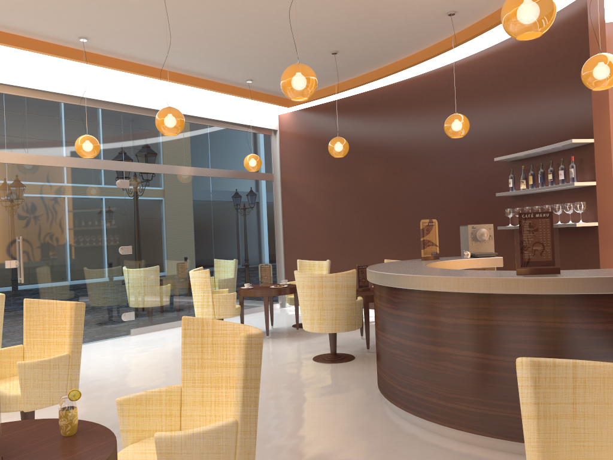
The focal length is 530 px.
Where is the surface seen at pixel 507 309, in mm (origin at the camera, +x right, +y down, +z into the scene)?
(1237, 487, 3259)

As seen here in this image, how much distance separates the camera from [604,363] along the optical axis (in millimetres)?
1583

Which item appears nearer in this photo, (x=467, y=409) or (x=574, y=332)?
(x=574, y=332)

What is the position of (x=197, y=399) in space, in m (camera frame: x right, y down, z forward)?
(-0.55, 0.85, 2.67)

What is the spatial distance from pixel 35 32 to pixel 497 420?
6.51 meters

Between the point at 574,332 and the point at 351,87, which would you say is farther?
the point at 351,87

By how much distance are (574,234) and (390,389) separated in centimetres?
313

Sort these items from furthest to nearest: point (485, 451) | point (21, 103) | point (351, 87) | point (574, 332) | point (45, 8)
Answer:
point (351, 87) → point (21, 103) → point (45, 8) → point (485, 451) → point (574, 332)

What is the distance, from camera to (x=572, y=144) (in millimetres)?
5571

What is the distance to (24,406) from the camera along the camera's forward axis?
3.41 meters

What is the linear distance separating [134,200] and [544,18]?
6.58 meters

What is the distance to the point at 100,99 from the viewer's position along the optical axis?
7718 mm

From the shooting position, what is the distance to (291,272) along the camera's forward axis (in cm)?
1032

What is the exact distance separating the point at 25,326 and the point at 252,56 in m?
5.02

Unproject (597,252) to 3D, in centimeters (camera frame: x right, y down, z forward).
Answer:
(303, 23, 553)

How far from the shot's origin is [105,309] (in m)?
7.74

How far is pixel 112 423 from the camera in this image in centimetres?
415

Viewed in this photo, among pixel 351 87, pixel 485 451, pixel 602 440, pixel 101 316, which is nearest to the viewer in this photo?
pixel 602 440

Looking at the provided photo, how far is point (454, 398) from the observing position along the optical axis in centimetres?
350

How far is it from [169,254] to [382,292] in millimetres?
5212

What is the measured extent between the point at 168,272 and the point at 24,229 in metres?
2.28

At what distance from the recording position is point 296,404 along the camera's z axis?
4.43 m

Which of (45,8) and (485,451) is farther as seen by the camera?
(45,8)
